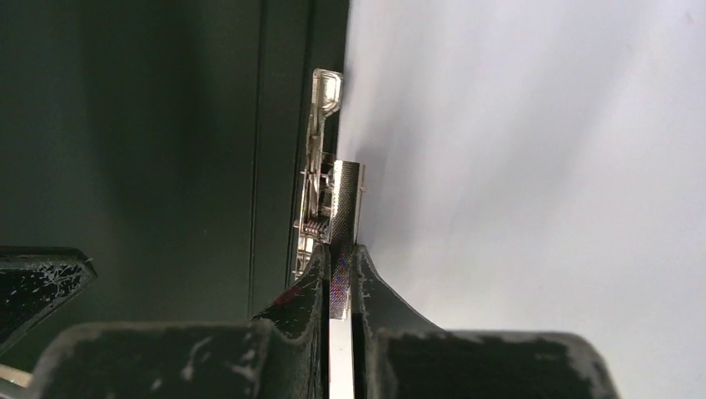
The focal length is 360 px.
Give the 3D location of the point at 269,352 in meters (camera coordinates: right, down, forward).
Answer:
(-0.008, 0.014, 0.032)

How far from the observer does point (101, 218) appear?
19.5cm

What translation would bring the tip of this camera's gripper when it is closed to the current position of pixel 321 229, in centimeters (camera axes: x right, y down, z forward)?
(-1.0, -0.9, 0.5)

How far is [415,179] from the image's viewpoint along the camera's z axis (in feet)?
0.489

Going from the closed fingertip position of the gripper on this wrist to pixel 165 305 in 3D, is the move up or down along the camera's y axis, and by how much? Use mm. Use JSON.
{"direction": "down", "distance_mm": 39}

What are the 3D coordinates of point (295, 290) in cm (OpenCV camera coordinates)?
(-1.5, 2.3, 9.5)

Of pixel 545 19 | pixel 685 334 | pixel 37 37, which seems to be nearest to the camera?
pixel 545 19

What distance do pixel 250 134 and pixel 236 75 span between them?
0.082 feet

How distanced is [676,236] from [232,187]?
18.3cm

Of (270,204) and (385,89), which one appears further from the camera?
(270,204)

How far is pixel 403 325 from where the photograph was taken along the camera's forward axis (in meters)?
0.075

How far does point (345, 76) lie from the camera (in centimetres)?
14.2

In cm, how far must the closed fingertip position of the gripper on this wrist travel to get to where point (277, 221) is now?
4.0

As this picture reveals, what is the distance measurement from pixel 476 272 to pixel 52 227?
0.234 meters

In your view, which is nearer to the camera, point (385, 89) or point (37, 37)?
point (385, 89)

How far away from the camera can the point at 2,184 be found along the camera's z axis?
20.3 cm

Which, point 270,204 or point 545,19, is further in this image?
point 270,204

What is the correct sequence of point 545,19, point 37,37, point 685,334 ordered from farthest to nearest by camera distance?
point 37,37 → point 685,334 → point 545,19

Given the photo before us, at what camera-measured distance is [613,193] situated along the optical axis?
0.439ft

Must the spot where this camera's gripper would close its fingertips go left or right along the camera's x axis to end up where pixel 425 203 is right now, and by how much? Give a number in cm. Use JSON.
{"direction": "right", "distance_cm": 3.4}

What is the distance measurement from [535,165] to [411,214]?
0.052m

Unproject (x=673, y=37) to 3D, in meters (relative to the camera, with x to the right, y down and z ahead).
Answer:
(0.103, -0.053, 0.115)

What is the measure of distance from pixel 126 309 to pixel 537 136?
9.35 inches

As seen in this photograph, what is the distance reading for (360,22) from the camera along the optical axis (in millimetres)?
134

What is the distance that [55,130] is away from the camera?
7.17 inches

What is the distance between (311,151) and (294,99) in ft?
0.075

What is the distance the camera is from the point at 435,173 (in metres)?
0.146
